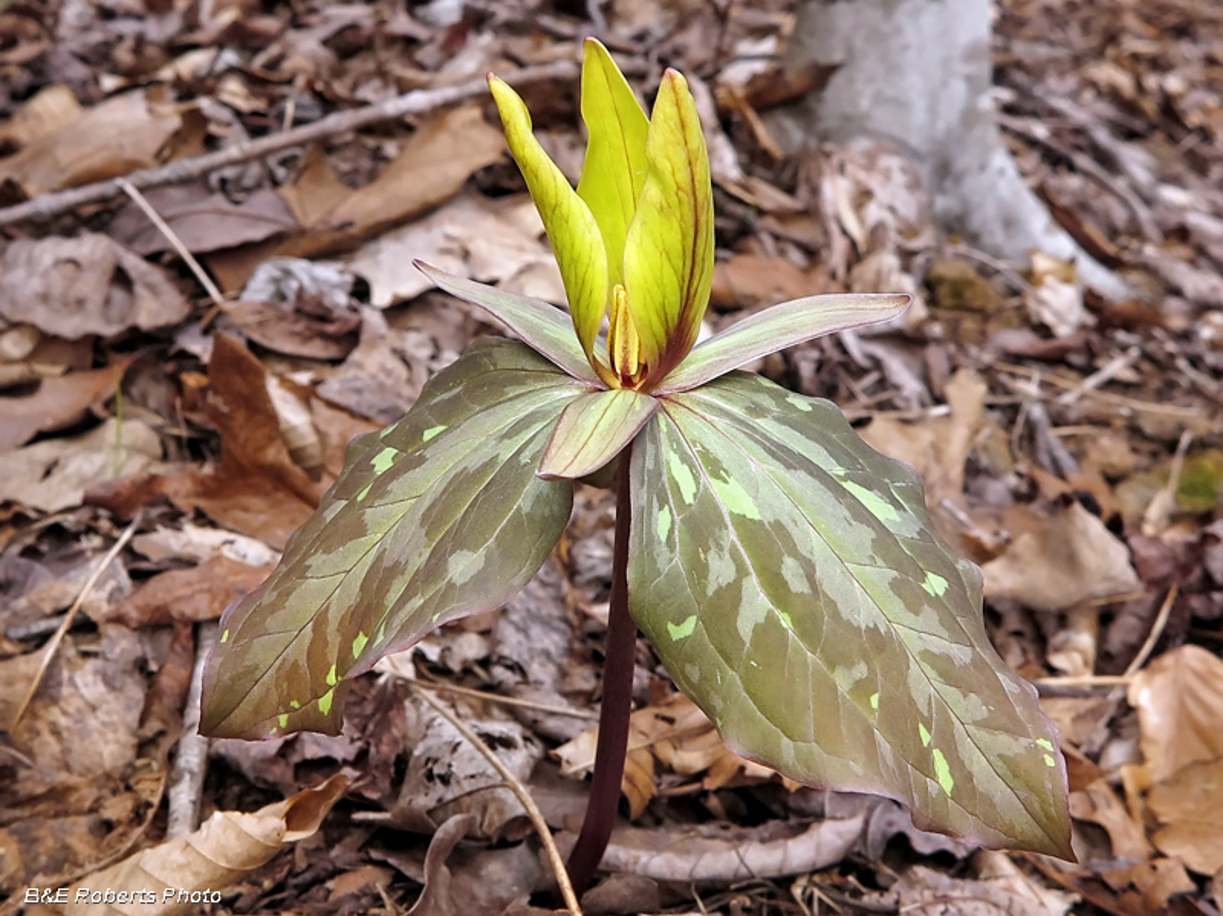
Q: Along the viewing direction, how far away is the purple-tinged leaf seen at 830,615?
a: 18.2 inches b: 9.5 inches
A: b
Q: Say how far the purple-tinged leaf seen at 830,615 is from the trillium plant seen at 697,517.
a: 0.6 inches b: 1.3 inches c: 0.3 inches d: 0.1 inches
A: b
Q: Depth of the yellow petal seen at 670,233 from the viewer?
a: 4.7 inches b: 9.7 inches
A: b
Q: please estimate depth for point 965,684
a: 5.0 inches b: 9.5 inches
A: b
Q: what is distance of the trillium plant to the camera
a: 38.7 inches b: 77.3 inches c: 9.7 inches d: 19.3 inches
A: c
Q: camera to point 665,133 distance pls
a: 9.2 inches b: 5.6 inches c: 15.1 inches d: 3.4 inches
A: a
Q: What's the depth of point 314,699 in this frame?
a: 30.1 inches b: 9.9 inches c: 5.7 inches d: 17.2 inches
A: b
Q: How far does the camera sit from point 277,656?
a: 14.1 inches b: 20.0 inches c: 10.0 inches
A: c
